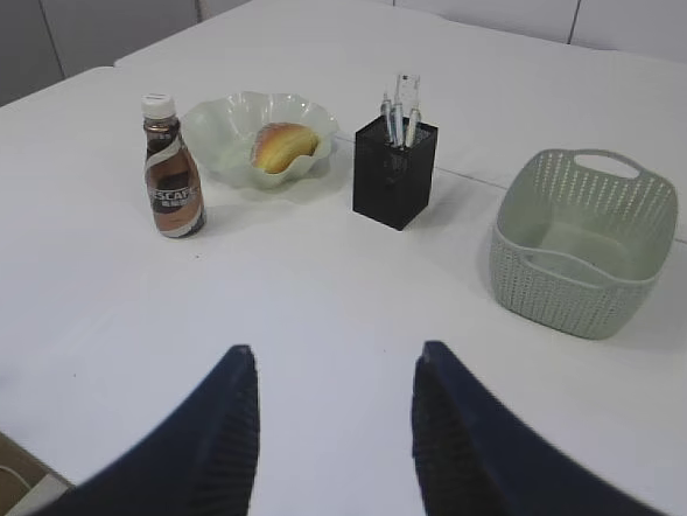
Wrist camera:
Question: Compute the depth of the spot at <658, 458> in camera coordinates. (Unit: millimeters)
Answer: 466 mm

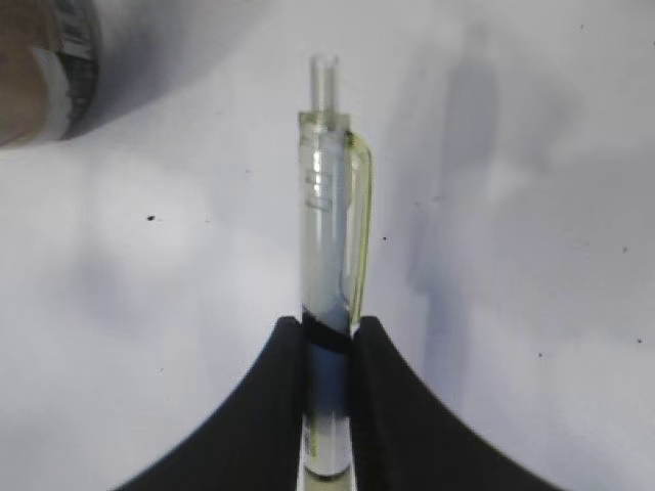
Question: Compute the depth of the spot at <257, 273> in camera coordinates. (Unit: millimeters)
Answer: 173 mm

